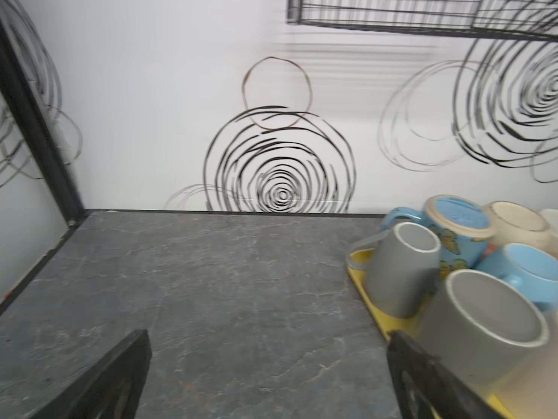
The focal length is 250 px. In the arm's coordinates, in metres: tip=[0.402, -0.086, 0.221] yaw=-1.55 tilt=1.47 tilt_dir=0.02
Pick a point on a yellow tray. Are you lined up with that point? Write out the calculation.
Yellow tray: pixel (382, 320)
Where the gripper would land if it went straight down: below the picture
Gap right in the picture ≈ 0.165 m
Gap up in the picture ≈ 0.148 m
Picture right, in the arm's axes = (cos(yaw), sin(yaw)) = (cos(-1.55), sin(-1.55)) = (0.021, -1.000)
Picture up, in the arm's axes = (-sin(yaw), cos(yaw)) = (1.000, 0.021)
Move = gap right × picture right + gap up × picture up = 0.165 × (0.021, -1.000) + 0.148 × (1.000, 0.021) = (0.151, -0.162) m
New position = tip + move = (0.402, -0.086) + (0.151, -0.162) = (0.553, -0.248) m
Length of the move = √(0.151² + (-0.162)²) = 0.221 m
Lined up (within 0.02 m)? 0.221 ≥ 0.02, so no
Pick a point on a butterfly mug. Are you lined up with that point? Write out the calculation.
Butterfly mug: pixel (453, 217)
Where the gripper would land if it went straight down: below the picture
Gap right in the picture ≈ 0.249 m
Gap up in the picture ≈ 0.210 m
Picture right, in the arm's axes = (cos(yaw), sin(yaw)) = (cos(-1.55), sin(-1.55)) = (0.021, -1.000)
Picture up, in the arm's axes = (-sin(yaw), cos(yaw)) = (1.000, 0.021)
Move = gap right × picture right + gap up × picture up = 0.249 × (0.021, -1.000) + 0.210 × (1.000, 0.021) = (0.215, -0.245) m
New position = tip + move = (0.402, -0.086) + (0.215, -0.245) = (0.617, -0.331) m
Length of the move = √(0.215² + (-0.245)²) = 0.326 m
Lined up (within 0.02 m)? 0.326 ≥ 0.02, so no
